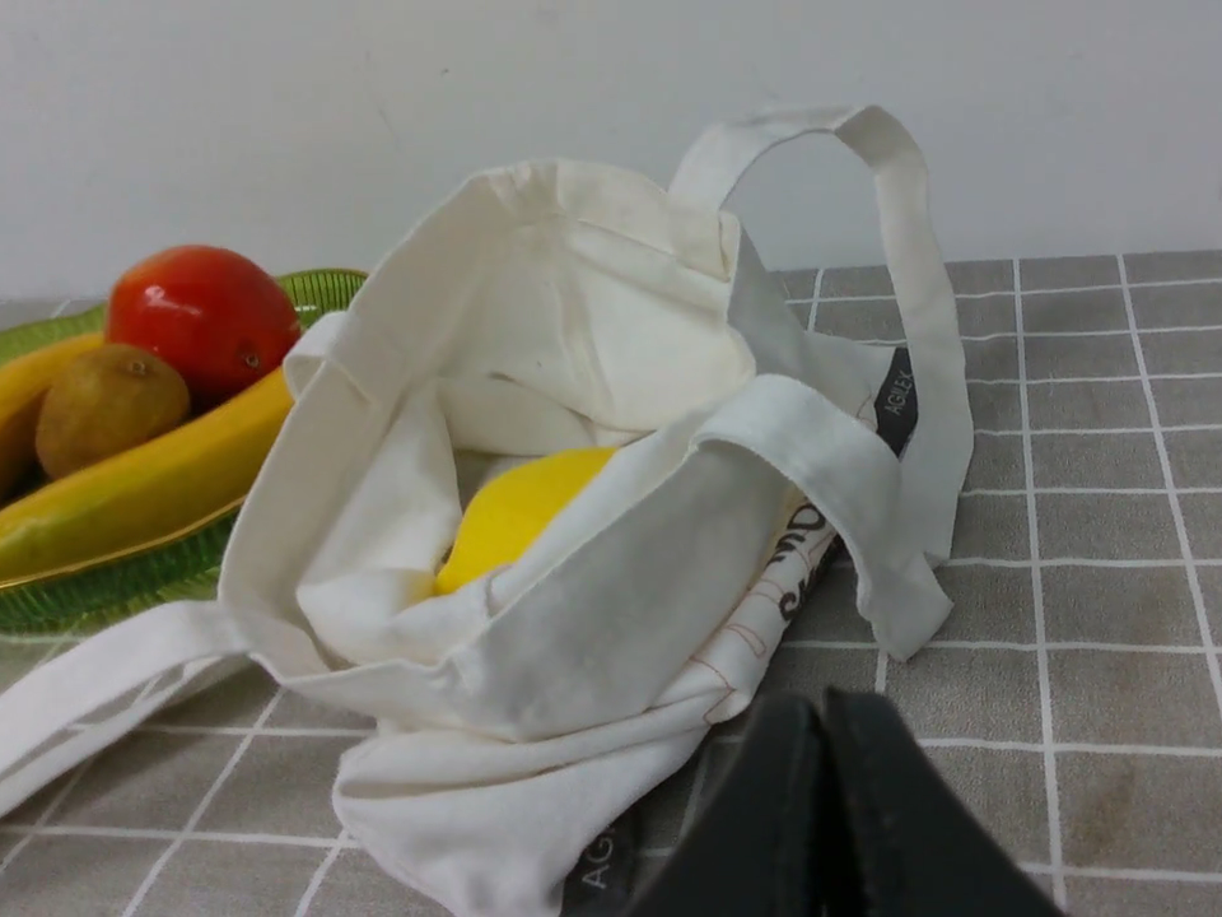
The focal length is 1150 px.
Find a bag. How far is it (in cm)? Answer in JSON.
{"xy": [570, 320], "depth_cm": 45.9}
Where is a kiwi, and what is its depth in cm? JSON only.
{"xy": [117, 396], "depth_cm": 44.3}
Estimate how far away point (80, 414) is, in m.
0.44
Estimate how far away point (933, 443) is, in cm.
43.1
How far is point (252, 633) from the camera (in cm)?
31.9
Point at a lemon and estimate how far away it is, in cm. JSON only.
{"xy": [519, 501], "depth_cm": 33.2}
